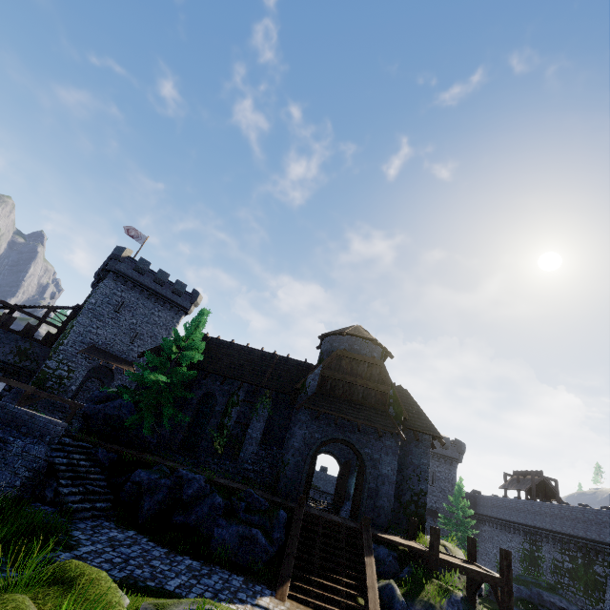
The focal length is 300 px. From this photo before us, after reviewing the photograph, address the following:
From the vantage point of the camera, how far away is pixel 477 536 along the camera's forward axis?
45781 millimetres

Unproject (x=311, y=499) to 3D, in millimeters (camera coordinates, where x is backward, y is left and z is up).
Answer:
(-25828, -525, -16506)

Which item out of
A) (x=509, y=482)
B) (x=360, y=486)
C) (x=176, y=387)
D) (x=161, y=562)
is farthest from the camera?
(x=509, y=482)

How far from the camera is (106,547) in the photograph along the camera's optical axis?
30.2 feet

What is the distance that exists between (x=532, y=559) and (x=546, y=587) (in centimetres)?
816

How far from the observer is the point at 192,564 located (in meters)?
9.92

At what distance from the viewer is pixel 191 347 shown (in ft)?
66.4

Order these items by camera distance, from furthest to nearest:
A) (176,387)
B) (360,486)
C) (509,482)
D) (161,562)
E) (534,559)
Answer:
(509,482) → (534,559) → (176,387) → (360,486) → (161,562)

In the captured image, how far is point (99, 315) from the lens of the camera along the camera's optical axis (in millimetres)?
34094

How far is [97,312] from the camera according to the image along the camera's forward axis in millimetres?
34031

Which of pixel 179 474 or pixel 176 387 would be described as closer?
pixel 179 474

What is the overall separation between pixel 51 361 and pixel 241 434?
2359 centimetres

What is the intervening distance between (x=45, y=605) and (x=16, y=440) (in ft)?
34.1

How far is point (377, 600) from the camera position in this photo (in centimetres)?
1014

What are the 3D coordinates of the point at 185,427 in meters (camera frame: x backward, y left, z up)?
(-20.78, 8.15, -8.34)

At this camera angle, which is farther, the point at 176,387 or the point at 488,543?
the point at 488,543

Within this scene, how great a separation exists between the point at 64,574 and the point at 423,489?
63.7ft

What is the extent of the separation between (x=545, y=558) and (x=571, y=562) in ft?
12.1

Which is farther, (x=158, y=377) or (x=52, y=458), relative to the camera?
(x=158, y=377)

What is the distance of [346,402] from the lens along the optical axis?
1853cm

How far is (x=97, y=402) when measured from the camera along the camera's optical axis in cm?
1823

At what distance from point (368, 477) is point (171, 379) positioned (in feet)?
44.0

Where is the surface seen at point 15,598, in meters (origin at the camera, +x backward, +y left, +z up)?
(-4.25, 4.03, -4.08)
